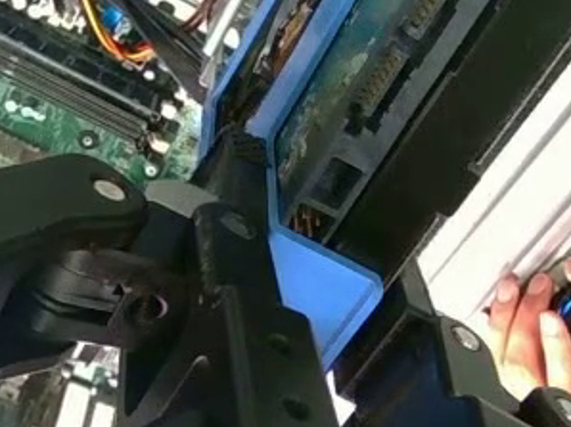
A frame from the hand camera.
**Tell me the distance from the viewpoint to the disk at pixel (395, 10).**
roughly 0.121 metres

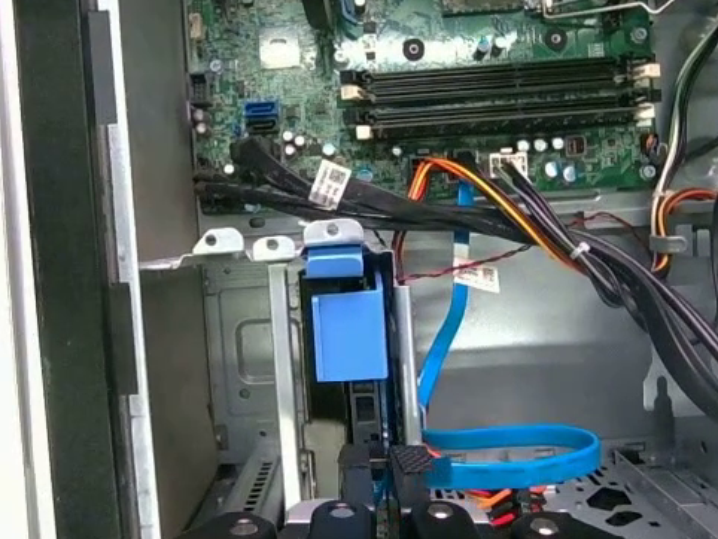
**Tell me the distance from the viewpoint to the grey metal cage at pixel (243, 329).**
roughly 0.330 metres

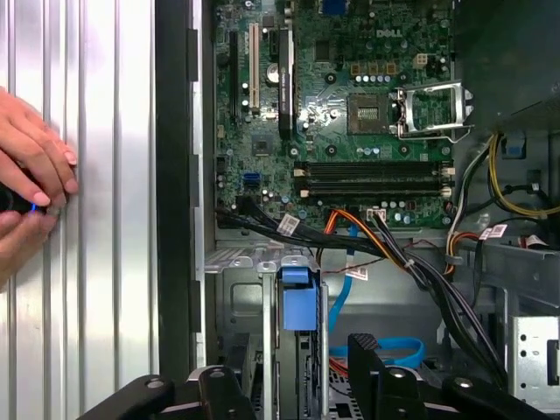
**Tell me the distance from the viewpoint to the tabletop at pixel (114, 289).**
roughly 0.383 metres

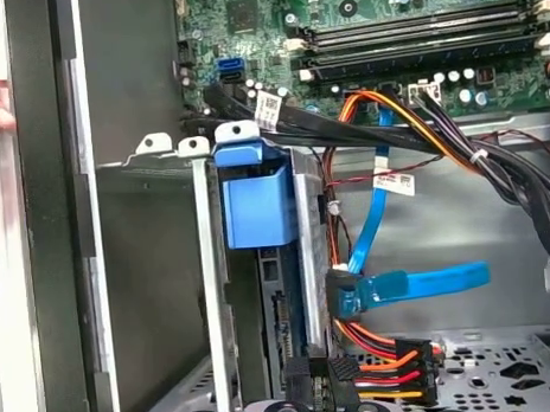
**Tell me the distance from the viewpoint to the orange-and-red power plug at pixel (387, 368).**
roughly 0.174 metres

